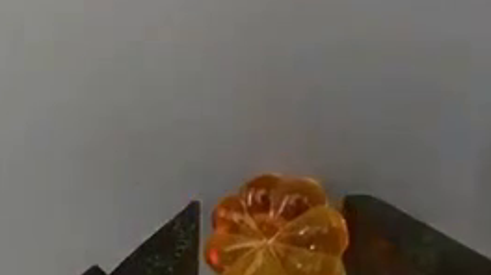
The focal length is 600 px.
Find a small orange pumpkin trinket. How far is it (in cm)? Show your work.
Pixel: (279, 238)
Edge pixels: (213, 235), (340, 253)
Size in pixels = sqrt((340 - 213)^2 + (253 - 235)^2) = 128 px
Physical size ≈ 2.1 cm
Depth = focal length * physical size / size in pixels = 600 * 2.1 / 128 = 9.8 cm
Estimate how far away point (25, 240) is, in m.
0.115
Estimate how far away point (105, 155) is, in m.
0.111
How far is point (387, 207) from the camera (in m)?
0.095
